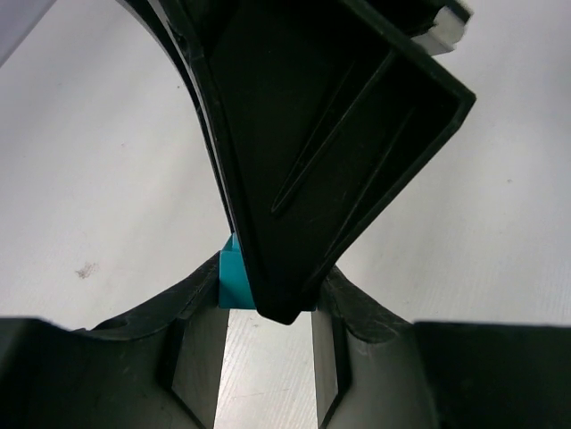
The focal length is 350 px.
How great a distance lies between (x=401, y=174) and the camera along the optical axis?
0.287 feet

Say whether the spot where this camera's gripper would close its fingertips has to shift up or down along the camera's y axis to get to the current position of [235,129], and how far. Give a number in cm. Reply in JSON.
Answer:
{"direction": "up", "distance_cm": 3.8}

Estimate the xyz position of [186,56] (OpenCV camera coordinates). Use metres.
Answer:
(-0.020, -0.034, 0.073)

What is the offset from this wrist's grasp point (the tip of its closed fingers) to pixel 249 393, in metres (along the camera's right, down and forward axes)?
(-0.022, 0.129, 0.142)

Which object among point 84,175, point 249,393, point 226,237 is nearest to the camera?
point 249,393

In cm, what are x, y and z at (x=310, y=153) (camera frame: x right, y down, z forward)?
(0.7, -1.7, 8.7)

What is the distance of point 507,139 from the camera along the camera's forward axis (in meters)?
0.349

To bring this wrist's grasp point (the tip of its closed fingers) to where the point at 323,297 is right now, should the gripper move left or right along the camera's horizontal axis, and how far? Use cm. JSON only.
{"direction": "right", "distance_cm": 1.7}

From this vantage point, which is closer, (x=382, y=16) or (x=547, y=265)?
(x=382, y=16)

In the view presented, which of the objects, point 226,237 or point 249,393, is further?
point 226,237

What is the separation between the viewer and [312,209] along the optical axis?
9.3 cm

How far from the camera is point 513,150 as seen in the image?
345mm

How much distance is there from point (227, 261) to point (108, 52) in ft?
1.431

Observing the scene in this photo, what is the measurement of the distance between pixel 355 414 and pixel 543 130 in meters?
0.399

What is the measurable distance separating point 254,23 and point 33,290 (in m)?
0.369

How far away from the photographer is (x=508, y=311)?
297mm

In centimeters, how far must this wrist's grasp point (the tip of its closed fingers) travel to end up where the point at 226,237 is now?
19.4

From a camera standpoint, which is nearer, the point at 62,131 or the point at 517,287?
the point at 517,287

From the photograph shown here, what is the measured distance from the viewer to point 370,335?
65mm

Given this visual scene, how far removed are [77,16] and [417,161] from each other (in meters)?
0.540

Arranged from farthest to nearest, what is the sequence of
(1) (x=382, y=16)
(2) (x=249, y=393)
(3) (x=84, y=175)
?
(3) (x=84, y=175), (2) (x=249, y=393), (1) (x=382, y=16)

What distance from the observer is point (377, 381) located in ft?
0.176

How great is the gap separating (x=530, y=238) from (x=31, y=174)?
51.1 centimetres

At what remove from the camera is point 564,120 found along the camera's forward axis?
351 millimetres

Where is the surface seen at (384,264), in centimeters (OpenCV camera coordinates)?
(9.4, 4.1, 31.8)

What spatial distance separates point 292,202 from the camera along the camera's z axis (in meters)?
0.091

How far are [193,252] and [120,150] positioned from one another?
147mm
